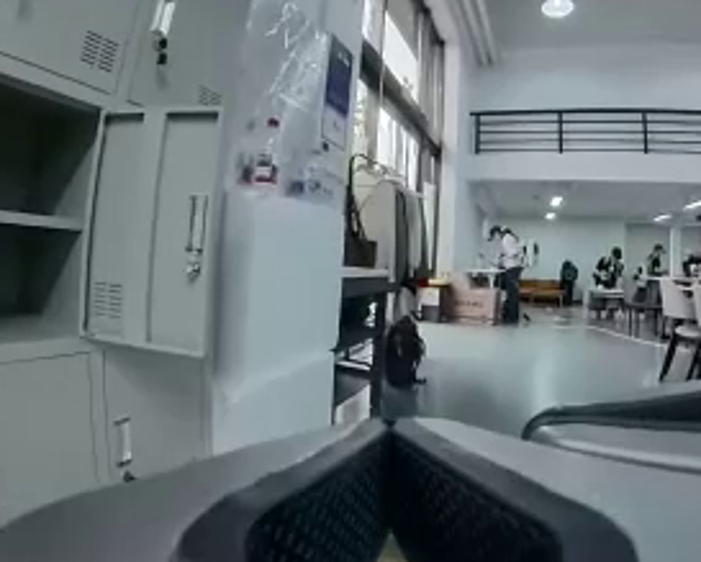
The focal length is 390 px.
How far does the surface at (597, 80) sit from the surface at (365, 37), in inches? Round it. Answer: Around 186 inches.
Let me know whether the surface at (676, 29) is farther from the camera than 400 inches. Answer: nope
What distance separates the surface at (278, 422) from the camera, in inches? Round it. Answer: It's roughly 44 inches from the lens.
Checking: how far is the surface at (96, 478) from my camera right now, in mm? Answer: Its depth is about 670 millimetres.
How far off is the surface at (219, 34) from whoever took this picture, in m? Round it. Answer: About 0.83 metres.
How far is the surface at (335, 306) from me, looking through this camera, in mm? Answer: Estimated at 1385 millimetres.
